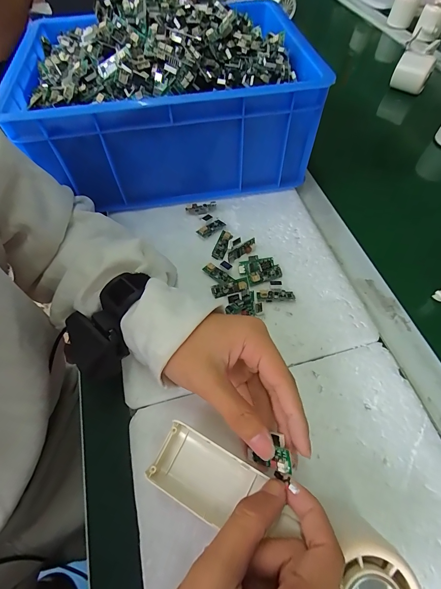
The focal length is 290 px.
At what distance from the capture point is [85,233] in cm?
29.2

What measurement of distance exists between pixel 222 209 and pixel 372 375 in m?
0.252

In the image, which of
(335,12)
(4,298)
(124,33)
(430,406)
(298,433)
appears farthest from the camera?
(335,12)

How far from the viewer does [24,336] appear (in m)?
0.239

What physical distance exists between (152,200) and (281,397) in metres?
0.287

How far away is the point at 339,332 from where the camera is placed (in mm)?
292

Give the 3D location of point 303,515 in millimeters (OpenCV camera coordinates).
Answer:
(47, 126, 168)

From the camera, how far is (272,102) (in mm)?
293

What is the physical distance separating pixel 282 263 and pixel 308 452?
0.199 m

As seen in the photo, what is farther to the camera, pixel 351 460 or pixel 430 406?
pixel 430 406

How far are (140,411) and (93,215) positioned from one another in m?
0.199

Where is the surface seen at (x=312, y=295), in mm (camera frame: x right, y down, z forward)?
(97, 1, 312)

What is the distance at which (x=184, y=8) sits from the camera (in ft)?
1.000

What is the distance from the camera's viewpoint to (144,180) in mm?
354

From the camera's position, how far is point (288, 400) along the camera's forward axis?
0.197m

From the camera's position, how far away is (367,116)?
2.096 feet

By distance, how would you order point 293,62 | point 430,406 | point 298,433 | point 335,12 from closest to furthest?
point 298,433
point 430,406
point 293,62
point 335,12

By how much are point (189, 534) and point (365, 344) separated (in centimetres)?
21.7

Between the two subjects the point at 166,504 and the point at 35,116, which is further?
the point at 35,116

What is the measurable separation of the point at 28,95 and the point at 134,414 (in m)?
0.356

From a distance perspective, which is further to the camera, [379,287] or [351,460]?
[379,287]

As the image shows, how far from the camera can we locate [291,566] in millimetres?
153

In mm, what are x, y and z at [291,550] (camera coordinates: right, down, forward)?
(38, 137, 158)
